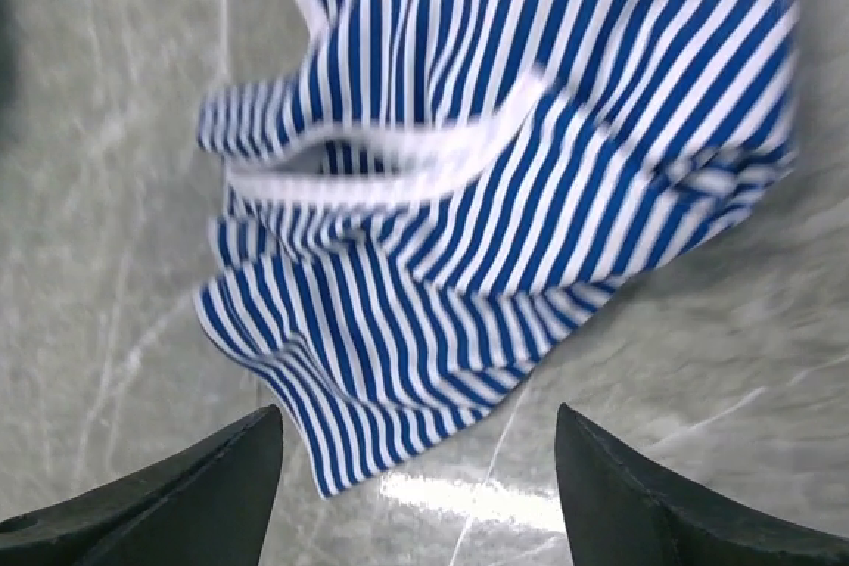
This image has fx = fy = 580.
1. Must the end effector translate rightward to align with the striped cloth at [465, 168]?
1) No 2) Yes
2
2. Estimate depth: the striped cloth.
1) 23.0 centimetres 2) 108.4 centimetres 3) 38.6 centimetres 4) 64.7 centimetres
1
